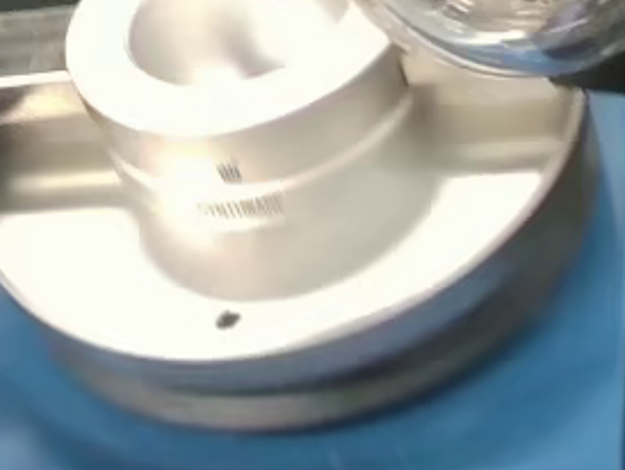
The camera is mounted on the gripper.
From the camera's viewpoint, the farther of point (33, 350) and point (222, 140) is point (33, 350).
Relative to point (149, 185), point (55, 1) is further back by 23 cm.
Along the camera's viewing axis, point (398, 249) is 28 cm out.
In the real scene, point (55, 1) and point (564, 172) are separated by 29 cm, point to point.
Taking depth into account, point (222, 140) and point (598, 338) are 9 cm apart.
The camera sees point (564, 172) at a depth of 29 cm.
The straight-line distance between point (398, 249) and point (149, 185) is 6 cm.
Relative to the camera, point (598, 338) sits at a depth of 30 cm.
